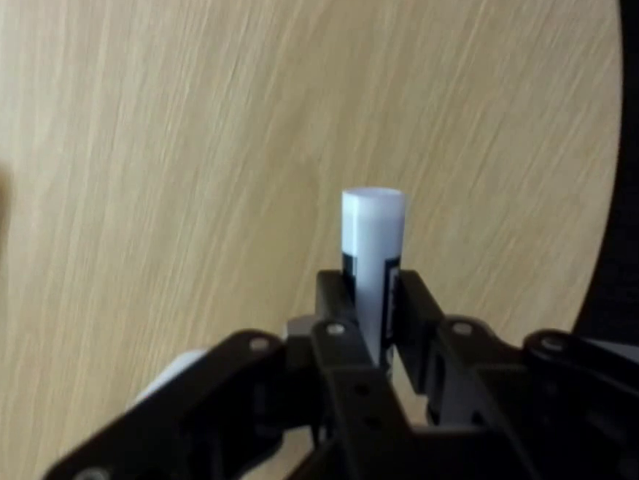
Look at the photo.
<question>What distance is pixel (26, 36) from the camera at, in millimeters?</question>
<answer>368 mm</answer>
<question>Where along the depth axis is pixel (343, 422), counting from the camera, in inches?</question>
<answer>3.5 in</answer>
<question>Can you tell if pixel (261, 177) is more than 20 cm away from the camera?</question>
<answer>yes</answer>
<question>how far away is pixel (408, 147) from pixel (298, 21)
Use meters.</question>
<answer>0.097 m</answer>
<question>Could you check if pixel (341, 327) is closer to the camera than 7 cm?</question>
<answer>no</answer>
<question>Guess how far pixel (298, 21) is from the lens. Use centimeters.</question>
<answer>31.2 cm</answer>
